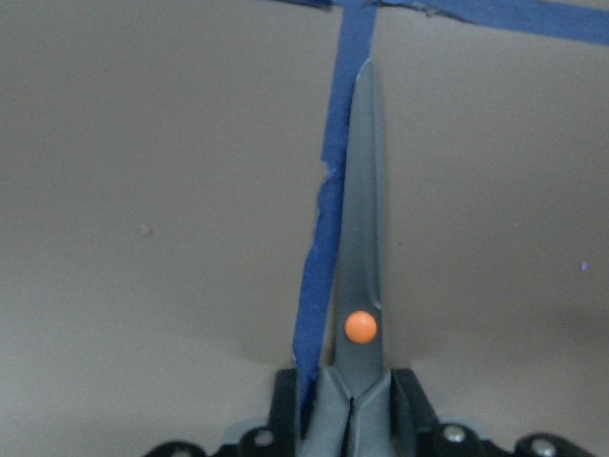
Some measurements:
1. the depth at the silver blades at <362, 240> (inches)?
Approximately 5.5 inches.
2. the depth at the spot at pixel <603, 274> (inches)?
Approximately 5.7 inches.
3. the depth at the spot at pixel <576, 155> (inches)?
Approximately 5.5 inches.
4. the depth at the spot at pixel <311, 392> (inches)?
Approximately 5.9 inches.
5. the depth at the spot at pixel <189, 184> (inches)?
Approximately 5.6 inches.
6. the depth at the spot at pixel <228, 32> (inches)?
Approximately 5.4 inches.
